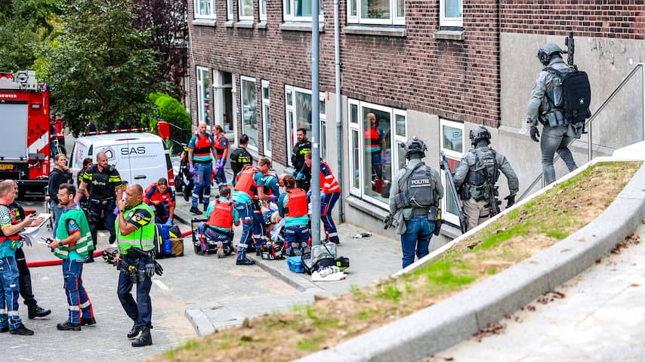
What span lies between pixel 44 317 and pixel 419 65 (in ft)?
24.1

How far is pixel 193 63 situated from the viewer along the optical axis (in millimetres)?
32438

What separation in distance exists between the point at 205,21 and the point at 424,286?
80.3ft

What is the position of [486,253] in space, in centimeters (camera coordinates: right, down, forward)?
(128, 56, 793)

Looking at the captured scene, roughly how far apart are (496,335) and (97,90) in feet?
70.5

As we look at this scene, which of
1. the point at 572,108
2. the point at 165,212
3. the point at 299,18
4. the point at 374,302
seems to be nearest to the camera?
the point at 374,302

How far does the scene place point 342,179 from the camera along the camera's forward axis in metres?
20.8

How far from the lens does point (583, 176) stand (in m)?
10.5

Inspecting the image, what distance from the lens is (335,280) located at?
14.5 metres

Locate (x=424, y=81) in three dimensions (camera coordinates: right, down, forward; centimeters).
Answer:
(167, -163, 1666)

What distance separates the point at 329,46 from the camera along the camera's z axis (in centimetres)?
2067

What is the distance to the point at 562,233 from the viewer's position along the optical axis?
8.19 metres

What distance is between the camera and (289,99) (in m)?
23.9

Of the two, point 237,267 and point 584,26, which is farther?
point 237,267

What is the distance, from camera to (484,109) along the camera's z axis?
14.9 meters

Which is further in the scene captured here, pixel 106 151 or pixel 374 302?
pixel 106 151

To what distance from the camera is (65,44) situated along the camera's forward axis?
86.0 ft

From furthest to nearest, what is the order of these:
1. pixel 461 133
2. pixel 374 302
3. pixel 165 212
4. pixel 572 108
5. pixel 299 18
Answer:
pixel 299 18 > pixel 165 212 > pixel 461 133 > pixel 572 108 > pixel 374 302

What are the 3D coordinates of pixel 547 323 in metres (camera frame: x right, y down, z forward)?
(1.46, 0.93, 6.60)

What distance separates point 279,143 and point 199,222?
6163mm

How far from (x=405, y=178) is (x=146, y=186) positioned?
30.7ft

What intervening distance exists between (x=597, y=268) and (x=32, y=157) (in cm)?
1860

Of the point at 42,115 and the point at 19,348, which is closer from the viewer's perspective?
the point at 19,348
